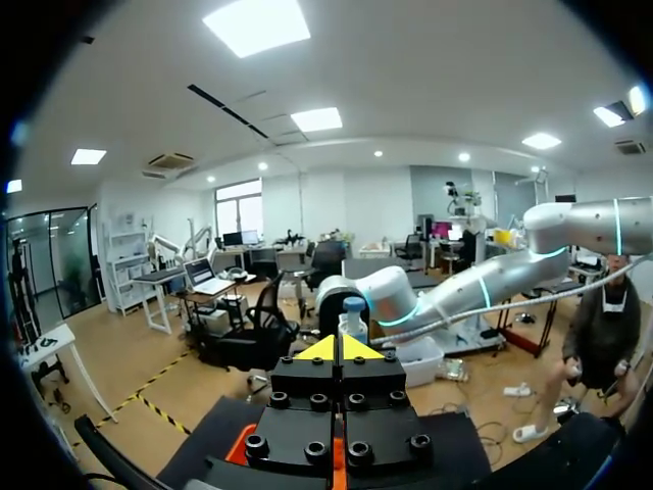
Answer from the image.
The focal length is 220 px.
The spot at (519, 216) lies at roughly 4.27 m from the camera.
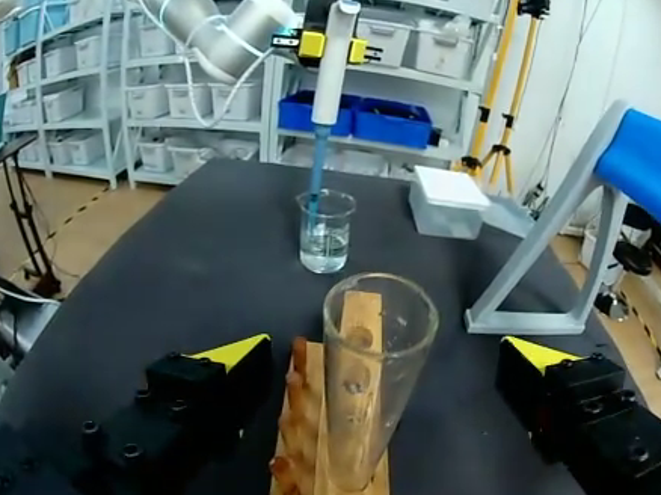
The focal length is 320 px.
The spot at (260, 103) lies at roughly 1.84 m from the camera.
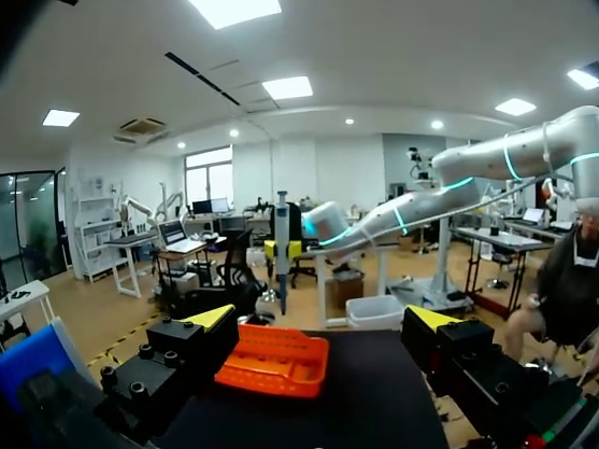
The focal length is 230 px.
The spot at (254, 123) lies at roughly 3.88 m from the camera.
